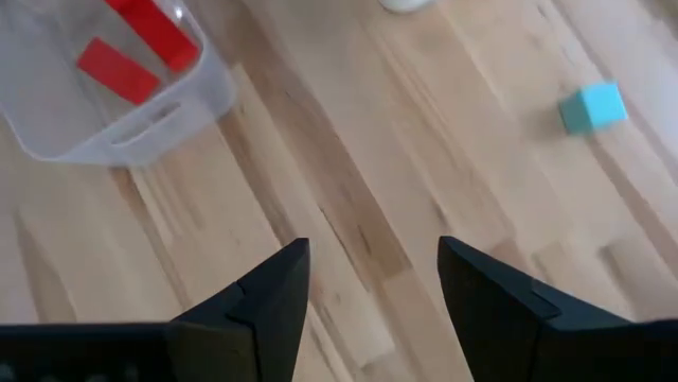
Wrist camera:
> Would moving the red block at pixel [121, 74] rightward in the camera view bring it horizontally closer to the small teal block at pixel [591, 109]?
yes
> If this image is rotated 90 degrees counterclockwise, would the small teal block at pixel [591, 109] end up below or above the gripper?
above
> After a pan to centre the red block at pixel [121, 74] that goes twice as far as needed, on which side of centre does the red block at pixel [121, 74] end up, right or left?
right
